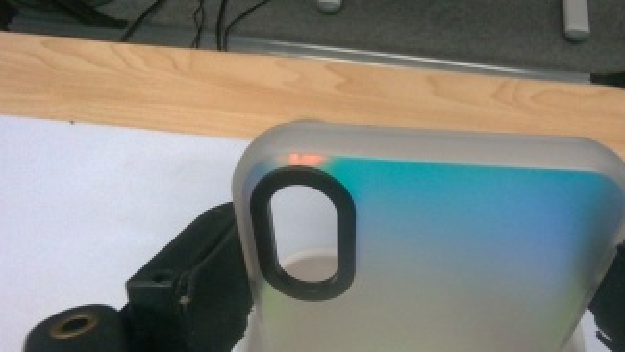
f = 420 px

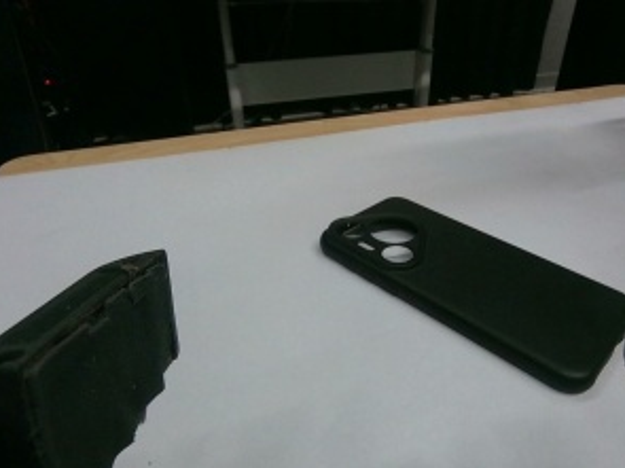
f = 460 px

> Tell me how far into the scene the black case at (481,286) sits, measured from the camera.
238mm
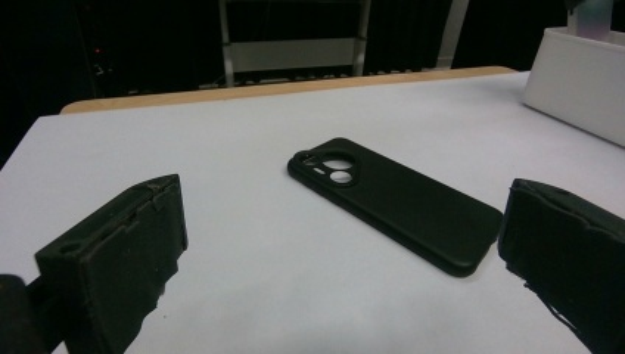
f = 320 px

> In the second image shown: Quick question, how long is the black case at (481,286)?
159mm
